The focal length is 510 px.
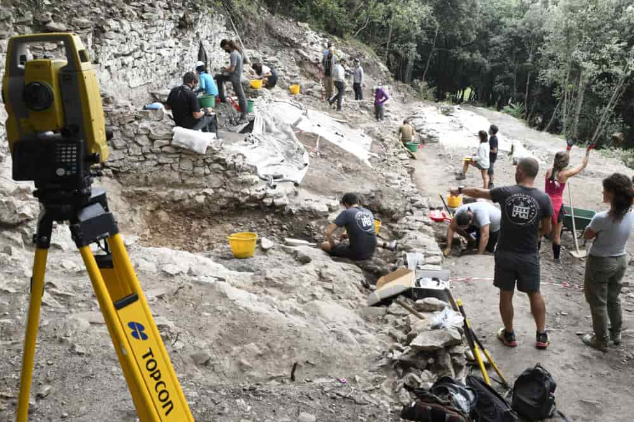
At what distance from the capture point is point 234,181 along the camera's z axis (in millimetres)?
7142

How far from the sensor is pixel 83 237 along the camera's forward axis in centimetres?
158

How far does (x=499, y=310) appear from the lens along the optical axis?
15.6 feet

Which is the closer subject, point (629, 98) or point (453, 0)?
point (629, 98)

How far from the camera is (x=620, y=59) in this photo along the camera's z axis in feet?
71.9

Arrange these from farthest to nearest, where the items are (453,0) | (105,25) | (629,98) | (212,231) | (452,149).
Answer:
(453,0) → (629,98) → (452,149) → (105,25) → (212,231)

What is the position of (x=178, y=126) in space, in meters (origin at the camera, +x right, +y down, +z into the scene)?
(-1.96, -1.20, 7.28)

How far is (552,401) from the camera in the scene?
337cm

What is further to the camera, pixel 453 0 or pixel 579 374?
pixel 453 0

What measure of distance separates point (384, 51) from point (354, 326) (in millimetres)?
24591

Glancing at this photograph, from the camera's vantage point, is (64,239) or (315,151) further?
(315,151)

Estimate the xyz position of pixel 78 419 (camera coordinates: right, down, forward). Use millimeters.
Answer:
(-1164, 1020, 2512)

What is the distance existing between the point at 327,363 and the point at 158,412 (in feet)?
6.50

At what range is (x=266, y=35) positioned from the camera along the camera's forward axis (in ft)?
56.9

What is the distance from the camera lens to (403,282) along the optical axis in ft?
15.4

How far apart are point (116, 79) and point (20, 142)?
25.0 feet

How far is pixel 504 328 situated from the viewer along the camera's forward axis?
4383mm

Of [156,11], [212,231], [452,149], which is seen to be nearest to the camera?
[212,231]

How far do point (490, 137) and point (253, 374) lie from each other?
8131mm

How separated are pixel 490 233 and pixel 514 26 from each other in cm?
2606

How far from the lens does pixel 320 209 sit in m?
7.03

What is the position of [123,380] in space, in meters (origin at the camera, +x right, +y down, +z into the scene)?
(-1.05, 0.93, 2.79)

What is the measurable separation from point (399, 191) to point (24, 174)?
7870mm
